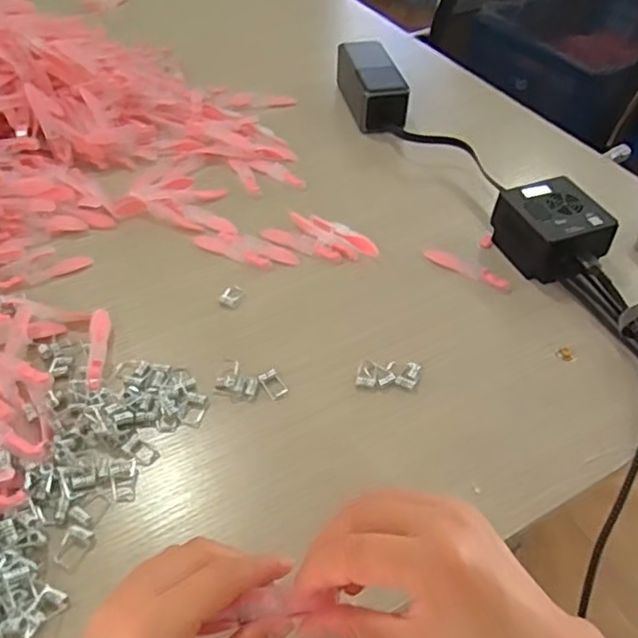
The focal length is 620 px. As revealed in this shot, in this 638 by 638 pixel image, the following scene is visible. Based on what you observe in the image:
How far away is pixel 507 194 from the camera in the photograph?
535mm

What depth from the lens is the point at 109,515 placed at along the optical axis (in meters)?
0.38

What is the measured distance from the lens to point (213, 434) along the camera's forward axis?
42.4cm

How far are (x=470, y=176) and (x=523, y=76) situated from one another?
3.956ft

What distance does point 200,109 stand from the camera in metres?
0.68

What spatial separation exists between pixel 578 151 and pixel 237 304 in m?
0.42

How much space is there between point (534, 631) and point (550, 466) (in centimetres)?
17.4

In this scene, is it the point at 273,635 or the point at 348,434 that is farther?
the point at 348,434

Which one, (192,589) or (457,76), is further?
(457,76)

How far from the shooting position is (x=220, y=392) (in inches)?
17.42

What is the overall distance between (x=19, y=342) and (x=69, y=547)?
165mm

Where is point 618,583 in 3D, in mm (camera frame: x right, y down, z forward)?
(536, 473, 1102)

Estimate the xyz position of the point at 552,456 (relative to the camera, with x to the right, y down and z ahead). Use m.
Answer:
(0.157, 0.092, 0.414)

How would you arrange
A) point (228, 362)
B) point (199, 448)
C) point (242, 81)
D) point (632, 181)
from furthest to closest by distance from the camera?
point (242, 81)
point (632, 181)
point (228, 362)
point (199, 448)

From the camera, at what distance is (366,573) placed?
24.1 cm

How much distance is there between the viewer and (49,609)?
1.119ft

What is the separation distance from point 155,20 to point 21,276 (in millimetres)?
672

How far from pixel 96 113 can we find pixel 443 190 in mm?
362

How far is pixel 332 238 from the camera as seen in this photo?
0.55 m

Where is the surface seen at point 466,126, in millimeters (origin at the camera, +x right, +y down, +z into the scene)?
(188, -246, 785)

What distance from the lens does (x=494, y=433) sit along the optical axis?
43.0 cm

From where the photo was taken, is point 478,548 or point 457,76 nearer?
point 478,548

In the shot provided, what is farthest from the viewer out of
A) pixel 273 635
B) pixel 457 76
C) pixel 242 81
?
pixel 242 81
